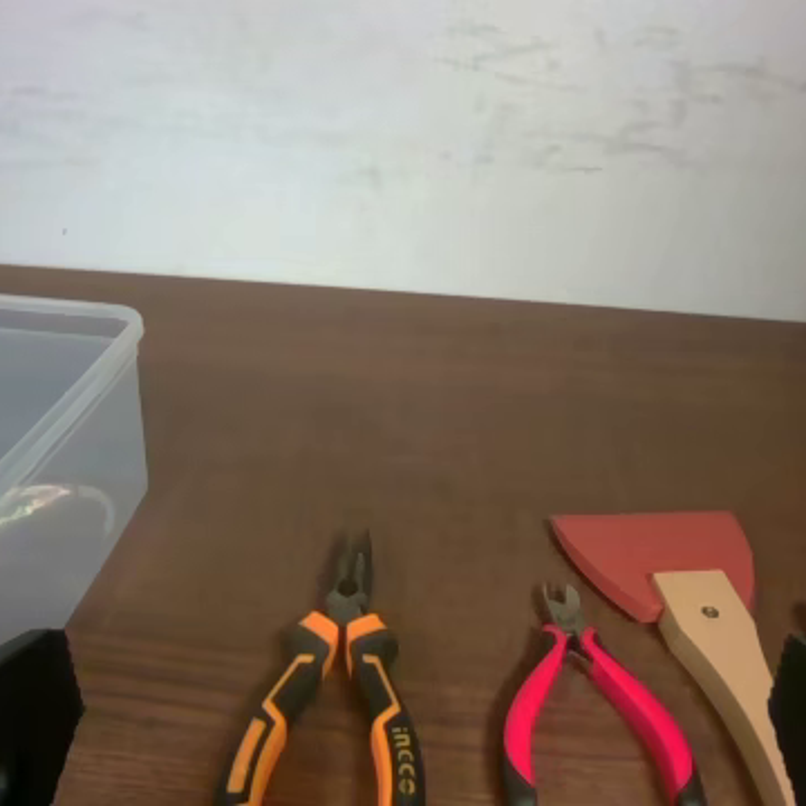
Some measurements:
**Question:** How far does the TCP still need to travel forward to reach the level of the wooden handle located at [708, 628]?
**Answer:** 16 centimeters

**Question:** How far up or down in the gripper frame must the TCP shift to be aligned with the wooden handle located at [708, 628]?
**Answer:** 14 centimeters down

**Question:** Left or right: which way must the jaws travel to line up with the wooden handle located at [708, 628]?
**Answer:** Right

